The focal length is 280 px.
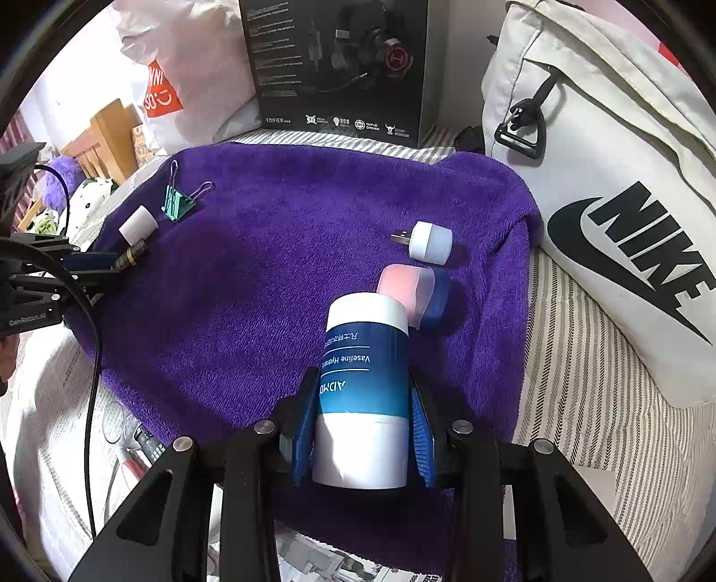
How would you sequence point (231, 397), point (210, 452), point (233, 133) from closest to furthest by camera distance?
point (210, 452)
point (231, 397)
point (233, 133)

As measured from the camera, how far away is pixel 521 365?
96 mm

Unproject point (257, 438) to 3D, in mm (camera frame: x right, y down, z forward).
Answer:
(-32, 39, 70)

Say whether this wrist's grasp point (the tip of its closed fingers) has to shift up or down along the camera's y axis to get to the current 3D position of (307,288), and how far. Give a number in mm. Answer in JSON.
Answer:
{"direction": "up", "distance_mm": 45}

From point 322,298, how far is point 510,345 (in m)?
0.100

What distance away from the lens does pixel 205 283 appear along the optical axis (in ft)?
0.531

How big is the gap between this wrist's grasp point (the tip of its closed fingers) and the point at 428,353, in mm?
34

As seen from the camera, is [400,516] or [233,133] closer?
[400,516]

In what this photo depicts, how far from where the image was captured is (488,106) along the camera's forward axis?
148mm

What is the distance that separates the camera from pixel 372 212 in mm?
186

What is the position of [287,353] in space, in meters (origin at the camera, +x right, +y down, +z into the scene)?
(-0.039, 0.025, 0.136)

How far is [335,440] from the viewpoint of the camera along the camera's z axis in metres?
0.084

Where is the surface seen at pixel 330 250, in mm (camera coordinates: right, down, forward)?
(-21, -34, 172)

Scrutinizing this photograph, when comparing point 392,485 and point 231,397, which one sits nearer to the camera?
point 392,485

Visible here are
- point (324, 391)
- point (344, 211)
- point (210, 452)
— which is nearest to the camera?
point (210, 452)

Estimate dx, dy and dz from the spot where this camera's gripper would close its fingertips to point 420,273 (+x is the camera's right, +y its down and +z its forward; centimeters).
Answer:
(2.7, -5.2, 0.7)

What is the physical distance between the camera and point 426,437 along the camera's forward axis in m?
0.076

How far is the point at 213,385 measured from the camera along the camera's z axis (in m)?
0.126

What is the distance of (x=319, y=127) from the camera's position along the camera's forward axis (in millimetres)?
273

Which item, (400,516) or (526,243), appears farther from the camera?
(526,243)

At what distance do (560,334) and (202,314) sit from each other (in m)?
0.223

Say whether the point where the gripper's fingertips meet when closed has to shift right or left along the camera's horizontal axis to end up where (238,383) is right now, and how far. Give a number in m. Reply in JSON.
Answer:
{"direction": "left", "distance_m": 0.066}

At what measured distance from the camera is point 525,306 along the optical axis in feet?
0.367

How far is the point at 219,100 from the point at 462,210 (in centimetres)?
32.0

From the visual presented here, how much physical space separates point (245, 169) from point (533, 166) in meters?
0.229

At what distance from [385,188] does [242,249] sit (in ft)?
0.357

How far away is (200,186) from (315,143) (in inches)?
5.17
